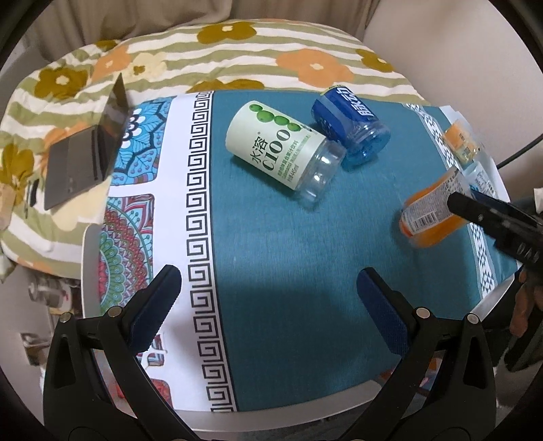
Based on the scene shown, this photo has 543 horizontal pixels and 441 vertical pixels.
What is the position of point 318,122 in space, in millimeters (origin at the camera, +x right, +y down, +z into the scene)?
(60, -106, 236)

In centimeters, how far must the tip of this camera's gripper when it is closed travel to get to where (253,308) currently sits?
6.9

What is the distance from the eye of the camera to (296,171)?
0.17 m

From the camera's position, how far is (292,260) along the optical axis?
191mm

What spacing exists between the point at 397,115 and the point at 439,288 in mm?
294

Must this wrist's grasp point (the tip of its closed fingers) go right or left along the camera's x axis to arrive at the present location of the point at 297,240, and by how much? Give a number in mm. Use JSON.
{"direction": "right", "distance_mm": 27}

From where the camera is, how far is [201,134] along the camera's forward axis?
0.23m

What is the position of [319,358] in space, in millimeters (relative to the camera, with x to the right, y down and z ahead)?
(46, 141, 156)

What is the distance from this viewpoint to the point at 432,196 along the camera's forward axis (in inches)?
5.78

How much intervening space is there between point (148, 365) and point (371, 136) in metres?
0.32

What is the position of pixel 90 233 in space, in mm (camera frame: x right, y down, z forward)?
(-176, 24, 148)

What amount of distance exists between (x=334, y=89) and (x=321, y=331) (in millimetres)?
257

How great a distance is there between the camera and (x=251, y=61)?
58.5 cm

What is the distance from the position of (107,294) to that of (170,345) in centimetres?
8.0

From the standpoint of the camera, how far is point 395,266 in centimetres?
19.7

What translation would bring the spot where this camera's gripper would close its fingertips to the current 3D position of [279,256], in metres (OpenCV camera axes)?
(0.009, 0.010, 0.061)

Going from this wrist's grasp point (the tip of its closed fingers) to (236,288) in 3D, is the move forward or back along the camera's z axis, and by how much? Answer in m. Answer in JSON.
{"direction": "forward", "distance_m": 0.046}

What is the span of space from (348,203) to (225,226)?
0.13 meters

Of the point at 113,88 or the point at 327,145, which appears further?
the point at 113,88

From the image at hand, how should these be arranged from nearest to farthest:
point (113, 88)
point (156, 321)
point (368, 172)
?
1. point (156, 321)
2. point (368, 172)
3. point (113, 88)

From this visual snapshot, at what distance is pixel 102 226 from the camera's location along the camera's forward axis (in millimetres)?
168

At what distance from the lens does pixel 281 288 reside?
0.592ft

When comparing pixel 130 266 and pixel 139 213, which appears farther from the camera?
pixel 139 213

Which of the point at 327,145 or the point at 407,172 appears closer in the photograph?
the point at 327,145

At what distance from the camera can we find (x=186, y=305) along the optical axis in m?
0.17

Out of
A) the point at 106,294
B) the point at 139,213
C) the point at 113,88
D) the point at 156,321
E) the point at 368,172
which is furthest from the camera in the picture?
the point at 113,88

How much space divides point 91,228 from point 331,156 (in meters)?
0.24
